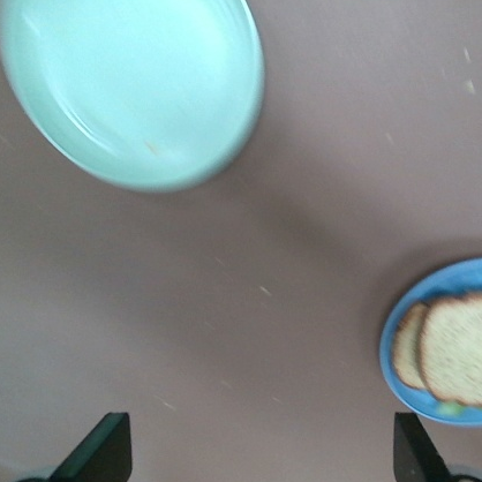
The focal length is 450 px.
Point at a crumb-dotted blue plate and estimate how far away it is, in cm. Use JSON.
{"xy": [133, 68], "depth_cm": 36.1}
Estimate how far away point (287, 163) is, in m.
0.397
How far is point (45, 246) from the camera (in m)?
0.437
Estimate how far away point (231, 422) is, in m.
0.533
